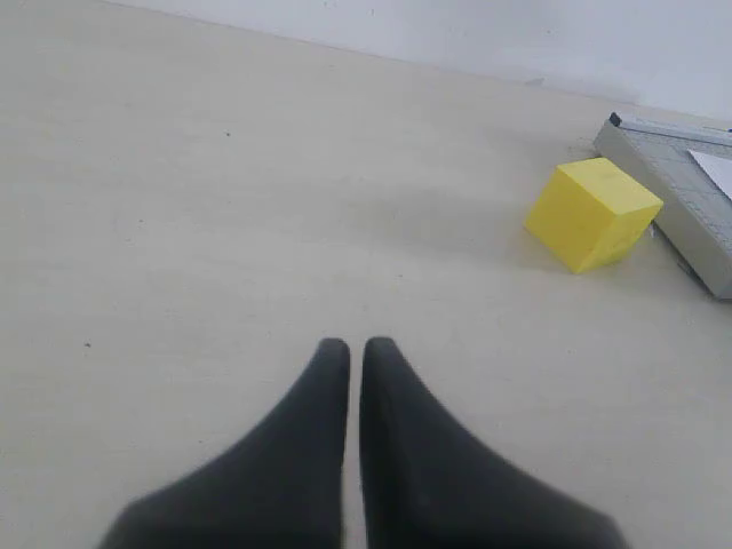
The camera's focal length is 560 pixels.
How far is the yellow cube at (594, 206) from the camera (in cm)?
44.2
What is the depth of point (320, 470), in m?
0.067
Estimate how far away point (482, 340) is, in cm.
34.1
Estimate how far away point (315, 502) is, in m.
0.058
